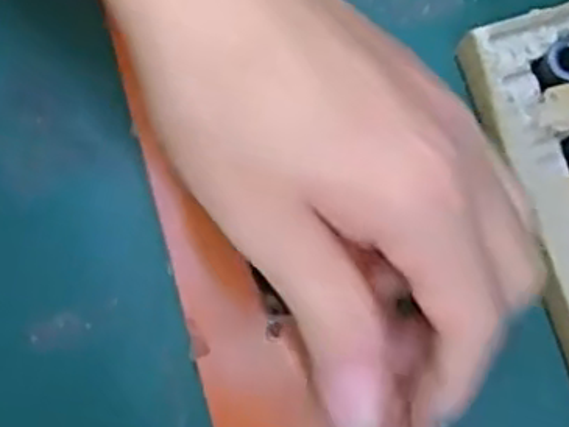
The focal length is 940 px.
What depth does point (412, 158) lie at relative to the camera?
23.1cm

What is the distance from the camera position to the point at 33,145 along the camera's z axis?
353mm

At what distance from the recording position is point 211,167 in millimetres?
244

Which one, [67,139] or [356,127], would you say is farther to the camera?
[67,139]

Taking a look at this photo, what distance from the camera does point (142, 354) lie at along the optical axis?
1.100ft

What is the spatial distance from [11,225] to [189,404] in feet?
0.303

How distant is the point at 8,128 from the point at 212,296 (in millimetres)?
101

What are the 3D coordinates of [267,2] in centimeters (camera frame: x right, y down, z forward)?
(-0.4, -5.3, 23.7)

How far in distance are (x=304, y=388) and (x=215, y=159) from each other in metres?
0.113

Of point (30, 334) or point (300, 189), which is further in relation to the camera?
point (30, 334)

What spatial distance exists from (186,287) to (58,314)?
4.7cm

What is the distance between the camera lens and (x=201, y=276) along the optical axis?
1.099ft

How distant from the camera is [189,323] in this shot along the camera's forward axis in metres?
0.332

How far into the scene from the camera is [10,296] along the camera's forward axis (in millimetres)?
344

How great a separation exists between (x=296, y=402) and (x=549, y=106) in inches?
5.23

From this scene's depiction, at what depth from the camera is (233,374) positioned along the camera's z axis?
1.075ft

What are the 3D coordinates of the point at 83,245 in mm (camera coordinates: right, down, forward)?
(-72, 11, 346)

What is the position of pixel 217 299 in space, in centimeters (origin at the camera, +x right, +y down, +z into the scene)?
(-2.3, 3.0, 33.3)

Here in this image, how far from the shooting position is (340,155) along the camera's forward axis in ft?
0.758

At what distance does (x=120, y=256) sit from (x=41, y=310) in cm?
3.4
